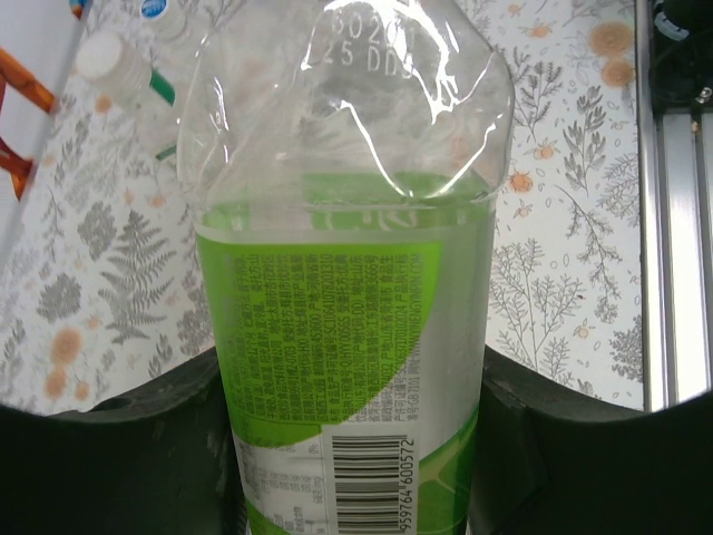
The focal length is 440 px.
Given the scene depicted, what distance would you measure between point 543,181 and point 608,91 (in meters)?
0.11

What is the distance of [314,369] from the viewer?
0.07 m

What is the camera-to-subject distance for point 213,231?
6.8 cm

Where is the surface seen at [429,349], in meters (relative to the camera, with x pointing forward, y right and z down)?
(0.069, 0.012, 0.013)

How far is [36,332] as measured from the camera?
1.655ft

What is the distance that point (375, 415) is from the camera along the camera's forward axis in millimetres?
71

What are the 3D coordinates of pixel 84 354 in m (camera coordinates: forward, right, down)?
(0.480, -0.297, 0.096)

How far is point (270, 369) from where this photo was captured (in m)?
0.07

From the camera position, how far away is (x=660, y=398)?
339mm

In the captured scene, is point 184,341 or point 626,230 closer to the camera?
point 626,230

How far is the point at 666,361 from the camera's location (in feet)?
1.13

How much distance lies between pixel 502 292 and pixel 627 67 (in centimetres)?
25.2

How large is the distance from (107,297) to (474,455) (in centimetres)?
50.2

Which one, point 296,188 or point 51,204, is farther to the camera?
point 51,204

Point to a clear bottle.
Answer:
(345, 312)

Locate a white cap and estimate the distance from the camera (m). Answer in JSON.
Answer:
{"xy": [113, 59], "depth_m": 0.295}

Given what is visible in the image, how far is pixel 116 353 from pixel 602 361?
0.47 metres

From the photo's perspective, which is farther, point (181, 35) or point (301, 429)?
point (181, 35)

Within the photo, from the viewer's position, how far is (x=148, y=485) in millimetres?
62
